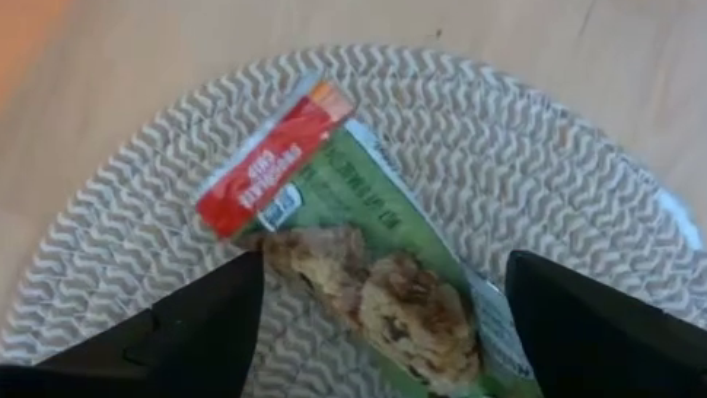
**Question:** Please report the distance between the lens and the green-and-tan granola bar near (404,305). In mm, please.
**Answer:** 111 mm

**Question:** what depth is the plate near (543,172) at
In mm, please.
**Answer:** 135 mm

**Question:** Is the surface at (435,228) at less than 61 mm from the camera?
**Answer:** no

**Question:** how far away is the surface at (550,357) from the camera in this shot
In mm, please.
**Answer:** 90 mm

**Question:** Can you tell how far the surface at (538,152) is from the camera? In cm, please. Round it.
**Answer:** 14 cm

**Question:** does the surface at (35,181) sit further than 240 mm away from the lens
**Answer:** no

